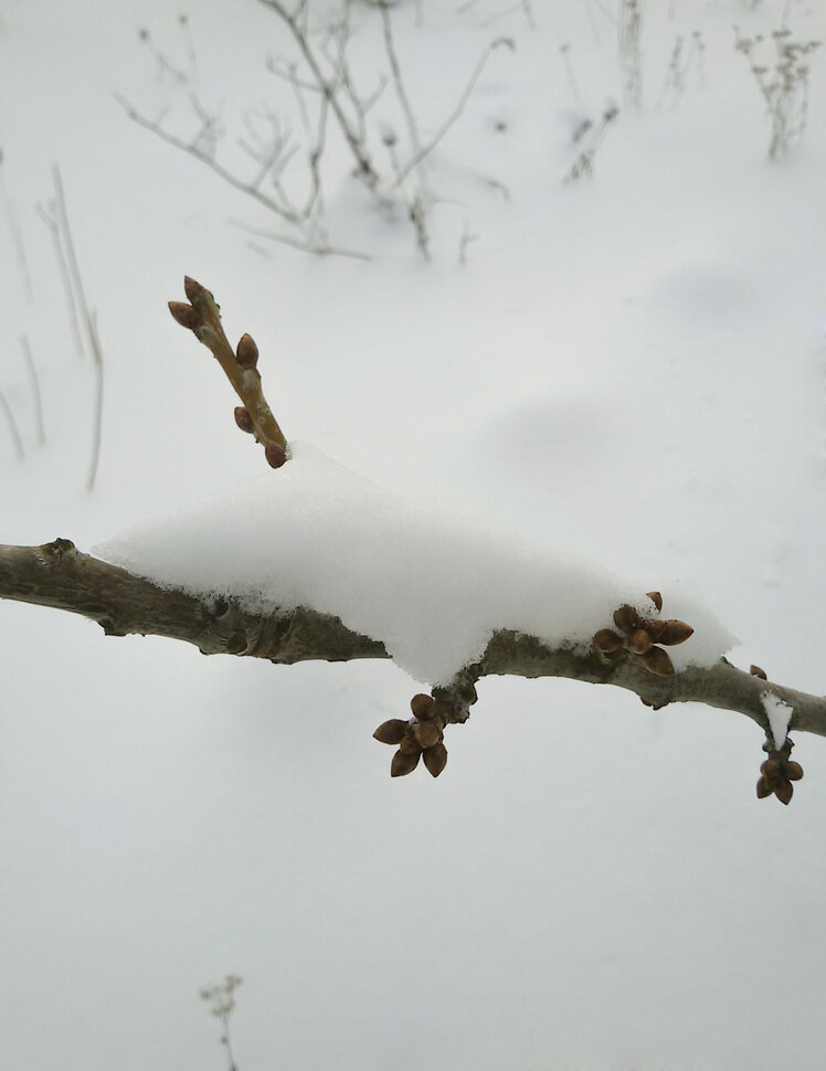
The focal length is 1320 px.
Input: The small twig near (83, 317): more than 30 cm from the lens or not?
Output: yes
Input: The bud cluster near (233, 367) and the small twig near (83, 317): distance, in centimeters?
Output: 54.8
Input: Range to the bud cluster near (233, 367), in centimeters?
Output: 27.8
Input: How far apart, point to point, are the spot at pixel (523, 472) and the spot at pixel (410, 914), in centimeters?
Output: 26.9
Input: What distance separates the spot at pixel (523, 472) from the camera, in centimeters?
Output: 67.8
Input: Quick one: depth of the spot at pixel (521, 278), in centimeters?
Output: 82.2
